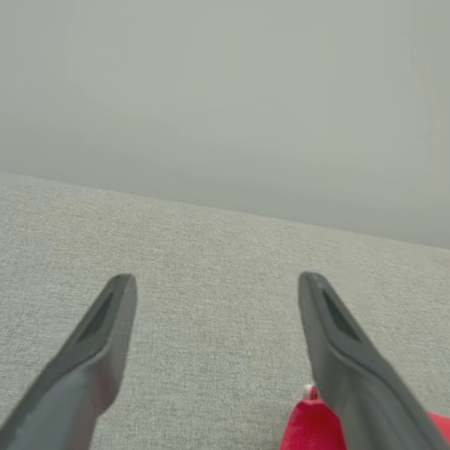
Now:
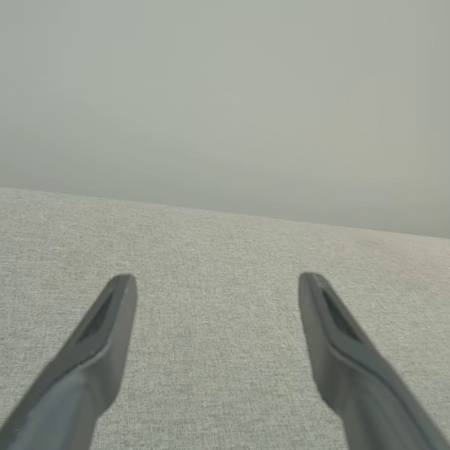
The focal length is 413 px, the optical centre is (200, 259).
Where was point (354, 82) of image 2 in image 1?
[435, 99]
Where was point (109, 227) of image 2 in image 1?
[198, 232]
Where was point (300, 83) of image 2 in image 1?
[379, 98]
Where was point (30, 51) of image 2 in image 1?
[120, 60]
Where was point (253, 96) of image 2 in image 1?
[330, 109]
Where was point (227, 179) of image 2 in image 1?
[296, 190]
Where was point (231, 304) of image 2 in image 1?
hidden
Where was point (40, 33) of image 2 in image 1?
[131, 42]
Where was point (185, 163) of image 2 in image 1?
[257, 172]
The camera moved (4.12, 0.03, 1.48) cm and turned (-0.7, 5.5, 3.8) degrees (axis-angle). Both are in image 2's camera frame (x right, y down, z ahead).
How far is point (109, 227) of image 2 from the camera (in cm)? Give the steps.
Match in image 1: (198, 232)
Lens distortion: small
With the camera's turn undone = (198, 232) rotated by (0.7, -5.5, -3.8) degrees = (156, 228)
Disparity in x = 156 - 109 = 47 px
Pixels from centre = 156 - 200 = -44 px
Depth = (focal length × move right - pixels from centre × move ahead) / disparity = (413 × 4.12 - (-44) × 1.48) / 47 = (1701.56 - (-65.12)) / 47 = 1766.68 / 47 = 37.6 cm
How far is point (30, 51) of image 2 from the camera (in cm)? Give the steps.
Match in image 1: (120, 60)
Lens distortion: small
With the camera's turn undone = (120, 60) rotated by (0.7, -5.5, -3.8) degrees = (64, 56)
Disparity in x = 64 - 30 = 34 px
Pixels from centre = 64 - 200 = -136 px
Depth = (focal length × move right - pixels from centre × move ahead) / disparity = (413 × 4.12 - (-136) × 1.48) / 34 = (1701.56 - (-201.28)) / 34 = 1902.84 / 34 = 56.0 cm
